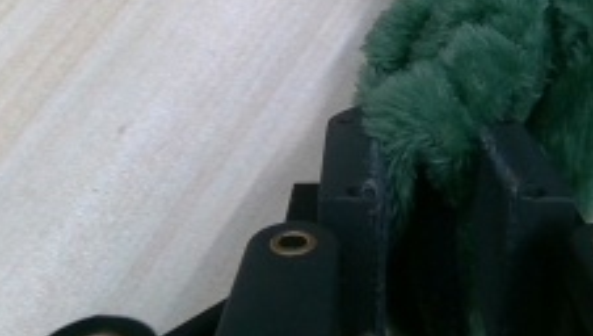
Could you estimate how far point (276, 14) is from the camera? Reply in plain English. The range from the camera to point (276, 14) is 13.3cm.
Could you estimate how far point (158, 276) is from the camera? Reply in plain English. The range from the camera to point (158, 276) is 11.9cm.
Could you estimate how far point (568, 132) is from the camera? Reply in plain English. The range from the camera to point (568, 132) is 8.7cm.
Could you estimate how far point (69, 3) is from the camera? Reply in plain English. The range from the camera to point (69, 3) is 13.5cm.
Could you estimate how far point (429, 127) is from the camera? Reply in plain English. The range from the camera to point (429, 127) is 8.5cm.
Could you estimate how far point (397, 192) is from the camera? Reply in plain English. The range from the camera to point (397, 192) is 8.6cm.
Could you estimate how far point (368, 269) is from the camera? Reply in plain English. In this image, the depth of point (368, 269) is roughly 7.5cm.
Point (397, 192) and point (69, 3): distance? Reply in plain English. Going straight from point (397, 192) to point (69, 3) covers 9.3cm.
